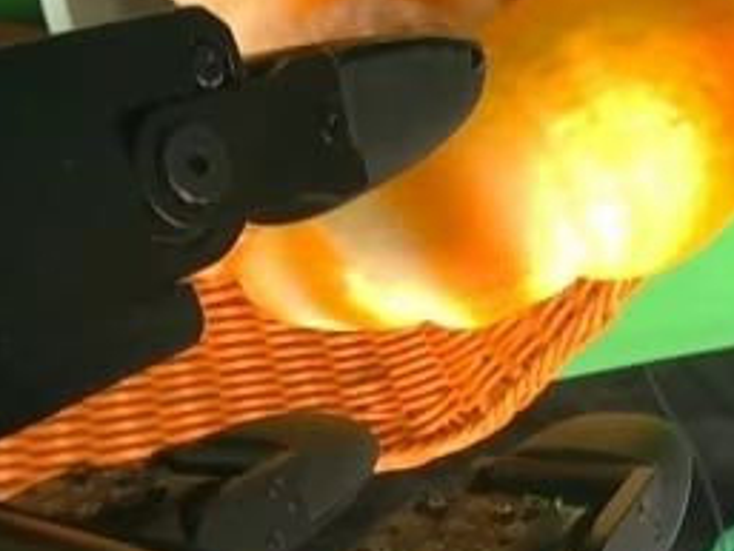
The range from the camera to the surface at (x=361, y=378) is 45.4 cm.
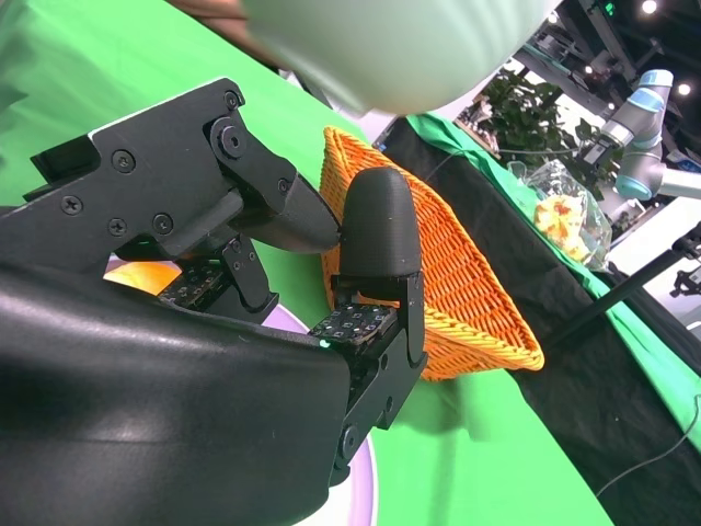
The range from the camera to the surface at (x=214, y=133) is 9.3 cm.
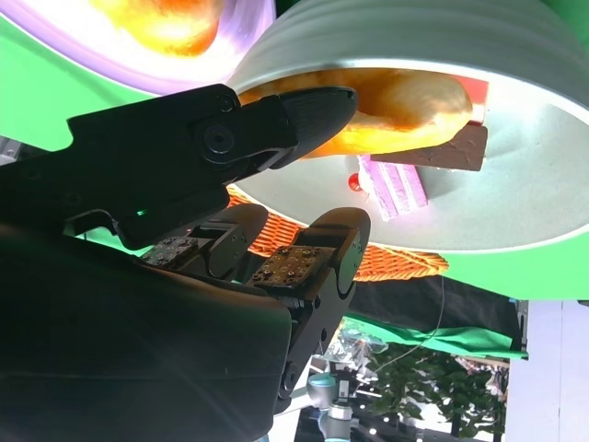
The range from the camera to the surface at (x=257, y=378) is 7.3 cm.
